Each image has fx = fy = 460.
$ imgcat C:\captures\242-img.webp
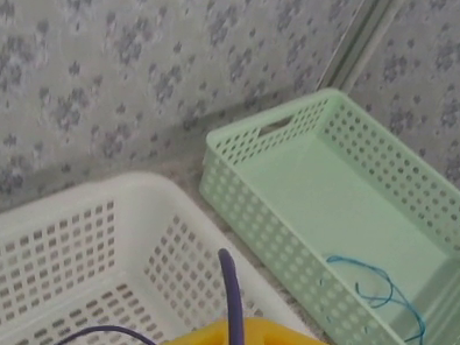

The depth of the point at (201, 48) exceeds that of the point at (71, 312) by 11 centimetres.
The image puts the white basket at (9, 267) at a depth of 34 centimetres.
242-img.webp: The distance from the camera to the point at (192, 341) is 8 centimetres.
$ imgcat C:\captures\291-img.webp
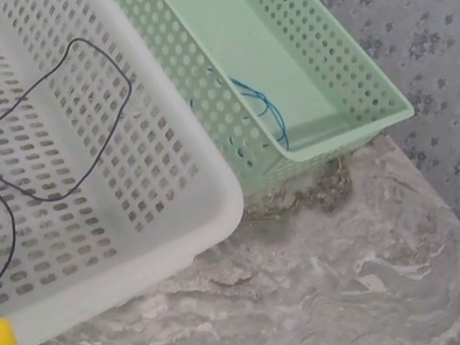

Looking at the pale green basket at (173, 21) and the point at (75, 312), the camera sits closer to the point at (75, 312).
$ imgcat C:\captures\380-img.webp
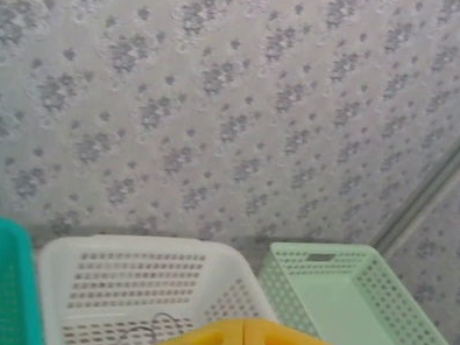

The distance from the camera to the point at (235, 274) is 60 centimetres.
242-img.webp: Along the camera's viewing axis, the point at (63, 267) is 38 centimetres out.
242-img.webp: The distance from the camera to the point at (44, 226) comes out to 34 centimetres.
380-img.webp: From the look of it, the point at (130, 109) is 54 centimetres from the camera.
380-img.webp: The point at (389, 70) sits 66 centimetres from the camera.
